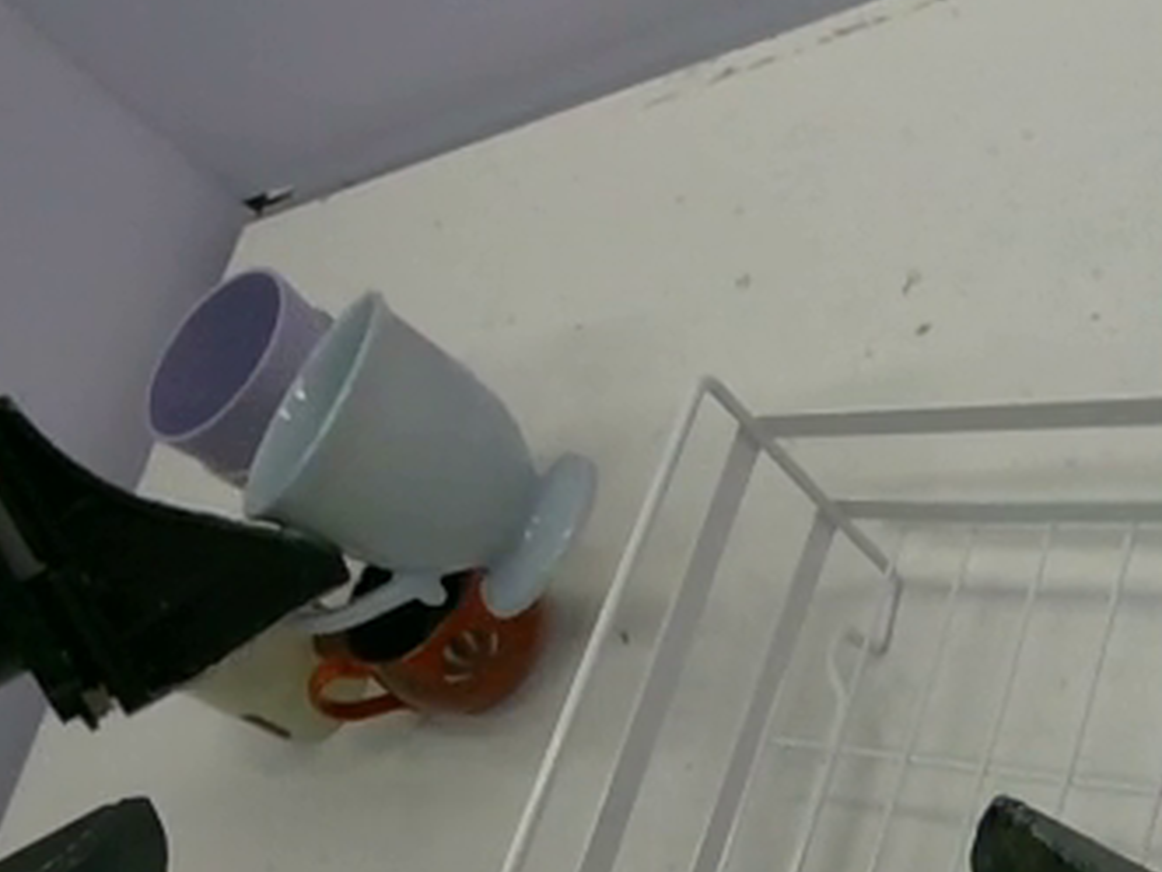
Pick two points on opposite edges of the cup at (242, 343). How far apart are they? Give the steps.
Real span ≈ 8.4 cm
Endpoints: (184, 449), (279, 277)
Span in pixels = √((279 - 184)² + (449 - 277)²) = 196 px
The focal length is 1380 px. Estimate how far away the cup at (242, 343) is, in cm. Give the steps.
Distance = focal length × real span / span in pixels = 1380 × 8.4 / 196 = 59.1 cm
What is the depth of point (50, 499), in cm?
39.3
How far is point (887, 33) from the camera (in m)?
0.65
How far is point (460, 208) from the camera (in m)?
0.82
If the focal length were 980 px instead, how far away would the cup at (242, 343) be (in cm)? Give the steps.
Distance = focal length × real span / span in pixels = 980 × 8.4 / 196 = 42.0 cm
